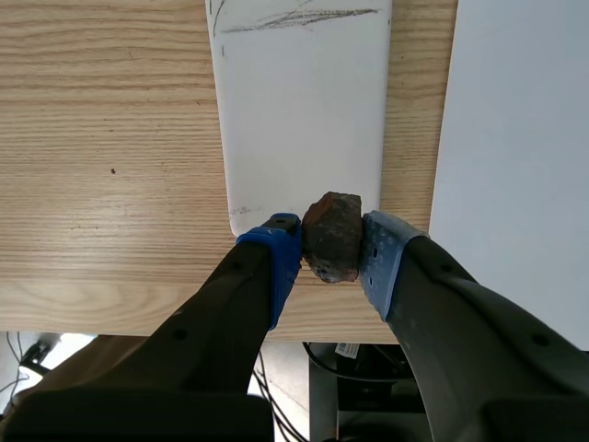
* **depth reading for the mineral at column 333, row 235:** 123 mm.
* **estimated depth of point column 18, row 294:** 190 mm.
* **range the mineral at column 333, row 235 to point column 574, row 43:** 106 mm.
* **point column 574, row 43 depth value:** 124 mm.
* **point column 398, row 309 vs point column 56, row 228 closest:** Point column 398, row 309.
* **sensor-to-point column 110, row 270 distance:** 179 mm.
